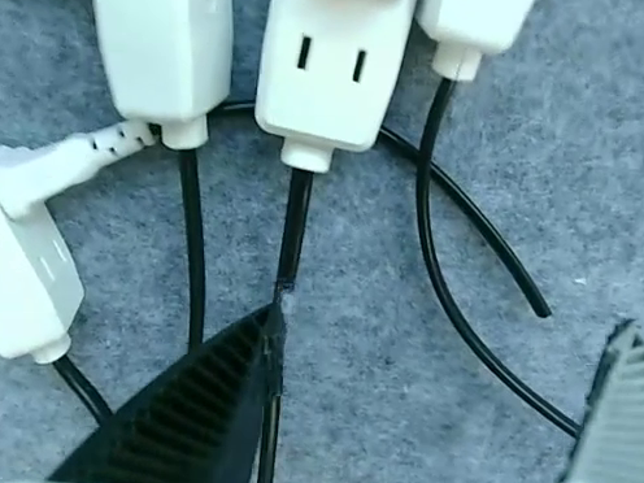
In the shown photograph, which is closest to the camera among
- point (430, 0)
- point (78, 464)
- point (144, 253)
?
point (78, 464)

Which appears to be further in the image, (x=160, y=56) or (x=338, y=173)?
(x=338, y=173)

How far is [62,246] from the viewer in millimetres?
162

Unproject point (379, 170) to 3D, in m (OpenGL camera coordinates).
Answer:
(0.015, 0.019, -0.155)

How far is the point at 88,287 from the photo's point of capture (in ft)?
0.561

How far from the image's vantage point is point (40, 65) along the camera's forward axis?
14.5cm

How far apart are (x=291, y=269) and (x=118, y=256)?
0.051m

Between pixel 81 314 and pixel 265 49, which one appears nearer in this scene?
pixel 265 49

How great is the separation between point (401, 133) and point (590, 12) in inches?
2.00

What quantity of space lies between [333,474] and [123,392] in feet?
0.244

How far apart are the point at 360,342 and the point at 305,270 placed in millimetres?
29

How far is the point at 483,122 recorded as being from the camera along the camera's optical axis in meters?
0.149

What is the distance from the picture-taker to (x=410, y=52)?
0.468 feet

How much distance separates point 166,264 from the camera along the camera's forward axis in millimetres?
168

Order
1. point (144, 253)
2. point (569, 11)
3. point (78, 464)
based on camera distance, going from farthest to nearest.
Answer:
point (144, 253) > point (569, 11) > point (78, 464)

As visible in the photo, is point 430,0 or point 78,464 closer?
point 78,464

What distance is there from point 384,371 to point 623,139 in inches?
3.65

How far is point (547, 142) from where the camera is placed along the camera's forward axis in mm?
151

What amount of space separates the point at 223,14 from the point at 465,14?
0.173 feet

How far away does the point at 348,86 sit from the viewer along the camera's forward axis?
12.4 cm

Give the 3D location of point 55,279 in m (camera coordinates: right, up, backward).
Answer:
(-0.069, -0.010, -0.151)

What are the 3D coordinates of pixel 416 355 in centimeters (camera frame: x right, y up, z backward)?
(2.9, -3.4, -17.8)

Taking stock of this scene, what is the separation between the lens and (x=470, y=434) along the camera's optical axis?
191 millimetres
